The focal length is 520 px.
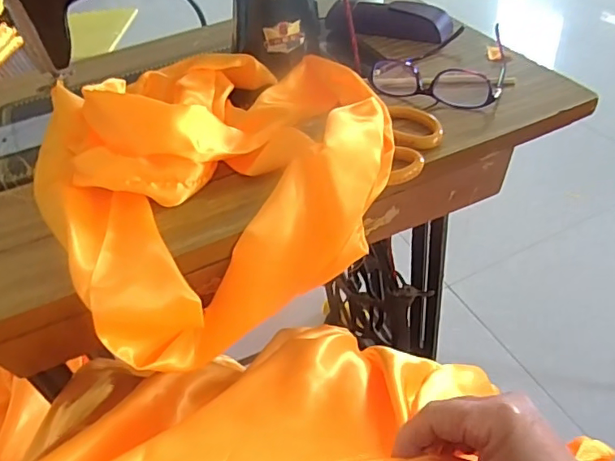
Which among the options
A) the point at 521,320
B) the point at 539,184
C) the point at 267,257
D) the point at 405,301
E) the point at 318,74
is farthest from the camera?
the point at 539,184

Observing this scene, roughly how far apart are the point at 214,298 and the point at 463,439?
233 millimetres

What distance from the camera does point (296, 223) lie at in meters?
0.407

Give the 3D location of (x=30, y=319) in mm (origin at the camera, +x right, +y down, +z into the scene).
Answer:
(-196, 63, 378)

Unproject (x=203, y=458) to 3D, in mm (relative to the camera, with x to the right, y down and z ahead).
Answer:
(-71, 156, 359)

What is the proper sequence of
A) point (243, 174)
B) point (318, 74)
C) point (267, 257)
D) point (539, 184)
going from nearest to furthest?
1. point (267, 257)
2. point (243, 174)
3. point (318, 74)
4. point (539, 184)

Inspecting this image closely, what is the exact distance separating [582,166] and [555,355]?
68.0 cm

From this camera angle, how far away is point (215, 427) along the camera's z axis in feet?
1.304

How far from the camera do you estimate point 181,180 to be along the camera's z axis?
43.0cm

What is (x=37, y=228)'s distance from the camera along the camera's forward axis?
43.6 centimetres

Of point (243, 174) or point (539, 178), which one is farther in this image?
point (539, 178)

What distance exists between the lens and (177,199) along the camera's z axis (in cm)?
43.4

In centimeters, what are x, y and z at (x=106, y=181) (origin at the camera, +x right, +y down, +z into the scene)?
(-16.0, -3.9, 42.2)

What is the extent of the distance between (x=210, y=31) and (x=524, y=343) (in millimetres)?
910

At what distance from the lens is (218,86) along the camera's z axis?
1.673 ft

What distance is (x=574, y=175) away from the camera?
1.511 meters

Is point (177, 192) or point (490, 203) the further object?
point (490, 203)

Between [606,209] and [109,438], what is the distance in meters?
1.412

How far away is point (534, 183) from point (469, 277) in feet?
1.564

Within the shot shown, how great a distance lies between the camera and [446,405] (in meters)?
0.282

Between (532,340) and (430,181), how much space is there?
0.824m

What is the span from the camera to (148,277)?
0.365 m

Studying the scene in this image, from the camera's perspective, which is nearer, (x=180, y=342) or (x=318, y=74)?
(x=180, y=342)
